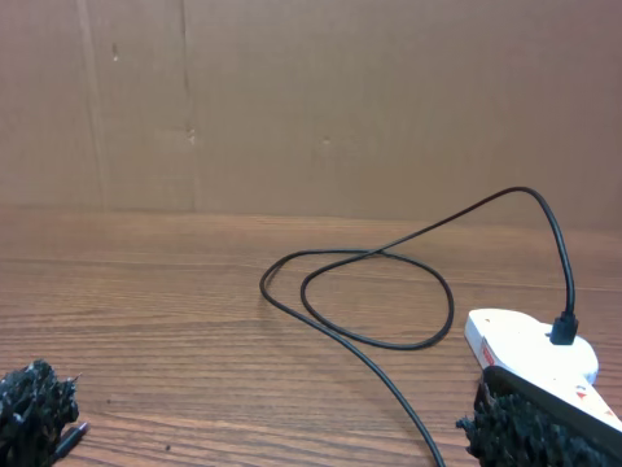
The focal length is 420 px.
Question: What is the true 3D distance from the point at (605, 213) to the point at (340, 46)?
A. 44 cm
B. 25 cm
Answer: A

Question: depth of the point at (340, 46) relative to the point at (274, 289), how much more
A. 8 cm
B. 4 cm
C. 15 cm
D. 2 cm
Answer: A

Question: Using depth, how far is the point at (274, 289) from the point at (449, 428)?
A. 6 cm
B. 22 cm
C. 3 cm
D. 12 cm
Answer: B

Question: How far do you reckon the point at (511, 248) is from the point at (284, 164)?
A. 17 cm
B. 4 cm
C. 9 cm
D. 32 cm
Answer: D

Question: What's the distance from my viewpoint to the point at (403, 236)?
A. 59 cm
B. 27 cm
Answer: A

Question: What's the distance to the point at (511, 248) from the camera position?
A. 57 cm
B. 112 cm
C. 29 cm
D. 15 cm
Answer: A

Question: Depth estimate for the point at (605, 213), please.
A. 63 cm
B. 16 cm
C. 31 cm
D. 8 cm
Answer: A

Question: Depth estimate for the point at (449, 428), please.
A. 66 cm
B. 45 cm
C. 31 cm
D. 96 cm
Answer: C

